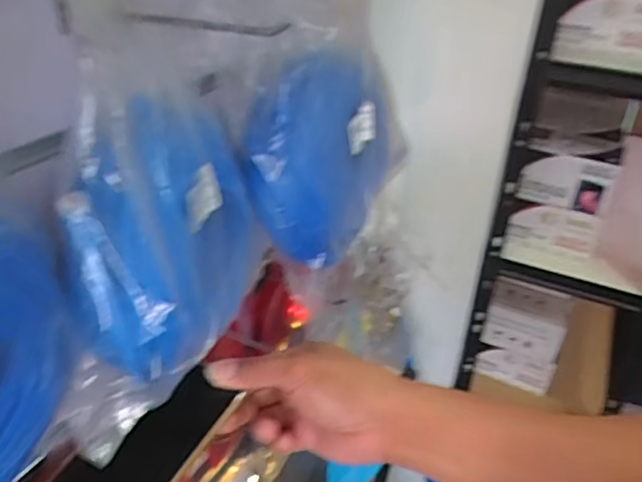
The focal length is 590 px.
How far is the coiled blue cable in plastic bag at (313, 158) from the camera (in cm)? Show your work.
Opposite edges: (323, 50), (323, 267)
Physical size ≈ 17.6 cm
Size in pixels = 267 − 50 = 217 px
Depth = focal length × physical size ÷ size in pixels = 590 × 17.6 ÷ 217 = 47.9 cm
